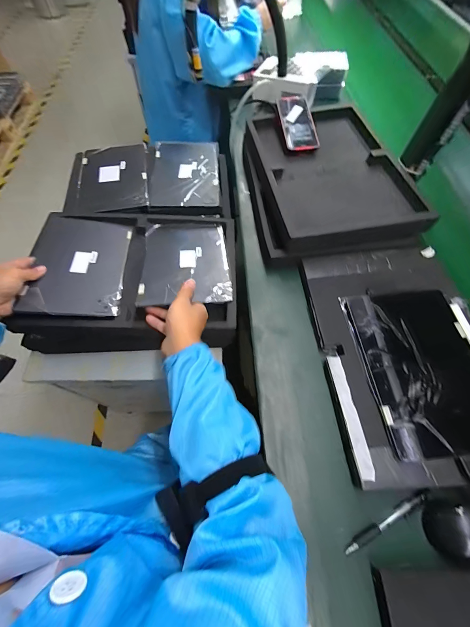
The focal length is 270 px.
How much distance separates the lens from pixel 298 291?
20.60 inches

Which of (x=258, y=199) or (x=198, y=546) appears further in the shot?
(x=258, y=199)

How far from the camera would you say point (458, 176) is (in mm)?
936

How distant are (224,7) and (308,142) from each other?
121.7 centimetres

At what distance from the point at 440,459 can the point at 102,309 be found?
0.562m

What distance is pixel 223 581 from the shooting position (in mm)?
213

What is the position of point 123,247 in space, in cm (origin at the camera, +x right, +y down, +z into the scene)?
(-24.1, -14.2, 55.8)

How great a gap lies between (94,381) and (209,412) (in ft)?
1.239

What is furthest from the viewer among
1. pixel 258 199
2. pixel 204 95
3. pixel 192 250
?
pixel 204 95

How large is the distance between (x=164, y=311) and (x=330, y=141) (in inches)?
22.15

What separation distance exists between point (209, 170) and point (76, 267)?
0.413 m

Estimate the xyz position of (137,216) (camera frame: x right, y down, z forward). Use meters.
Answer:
(-0.228, -0.226, 0.601)

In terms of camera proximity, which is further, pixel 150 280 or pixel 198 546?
pixel 150 280

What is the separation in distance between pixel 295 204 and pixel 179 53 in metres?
0.690

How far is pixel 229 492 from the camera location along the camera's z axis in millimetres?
264

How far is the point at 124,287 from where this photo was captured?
19.83 inches

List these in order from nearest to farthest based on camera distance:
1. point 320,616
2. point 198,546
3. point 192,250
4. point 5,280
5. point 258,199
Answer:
1. point 198,546
2. point 320,616
3. point 5,280
4. point 192,250
5. point 258,199

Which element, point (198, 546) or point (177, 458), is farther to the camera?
point (177, 458)

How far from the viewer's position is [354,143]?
634mm

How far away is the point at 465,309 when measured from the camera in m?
0.485

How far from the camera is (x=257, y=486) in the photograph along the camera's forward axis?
0.262 m

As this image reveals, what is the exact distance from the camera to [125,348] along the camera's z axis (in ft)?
1.916

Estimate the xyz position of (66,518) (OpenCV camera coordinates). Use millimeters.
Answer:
(-138, 167, 214)
